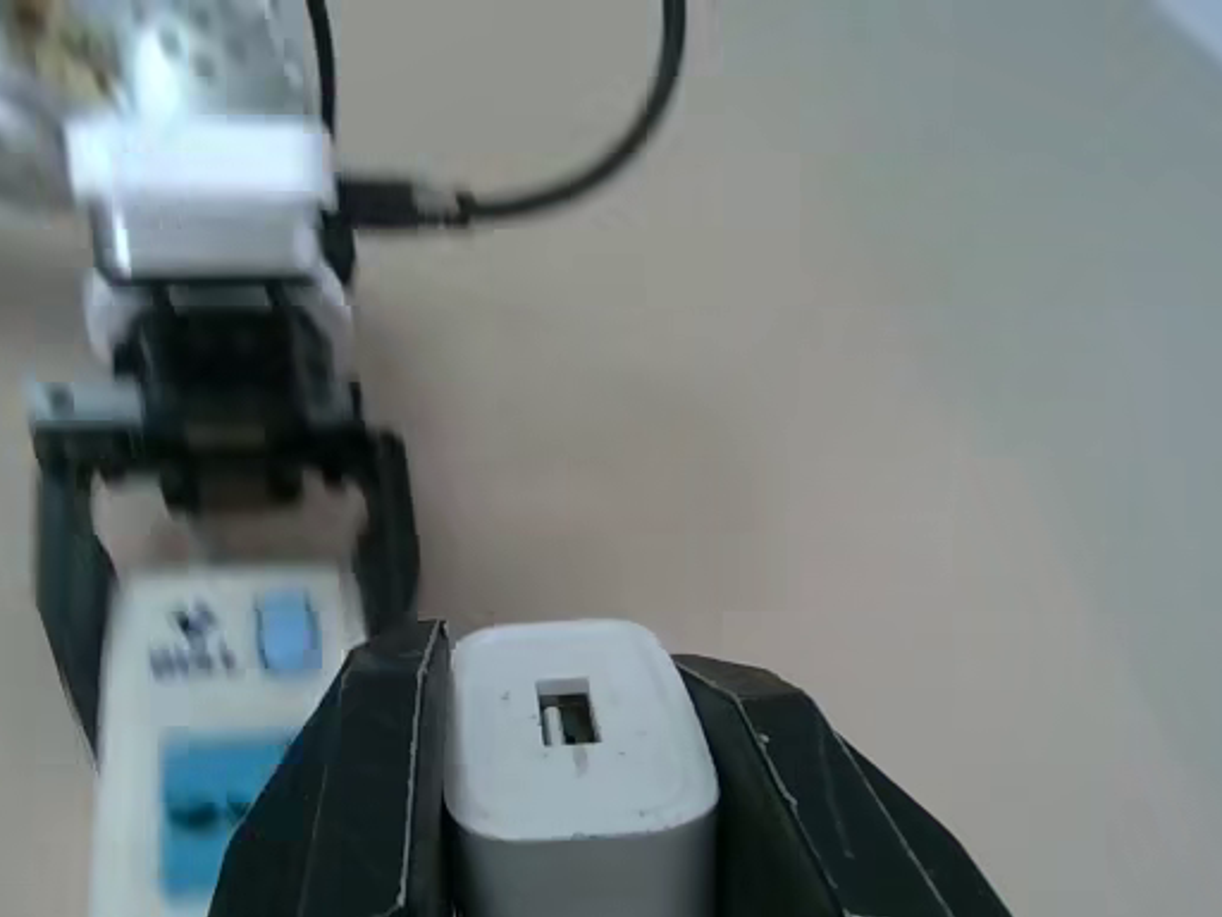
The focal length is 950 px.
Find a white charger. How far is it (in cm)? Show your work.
Pixel: (581, 782)
Edges: (457, 870), (713, 866)
Size in pixels = √((713 - 457)² + (870 - 866)²) = 256 px
True size ≈ 2.0 cm
Depth = focal length · true size / size in pixels = 950 · 2.0 / 256 = 7.4 cm
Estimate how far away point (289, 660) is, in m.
0.217
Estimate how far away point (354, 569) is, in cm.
23.8
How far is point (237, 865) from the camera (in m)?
0.063
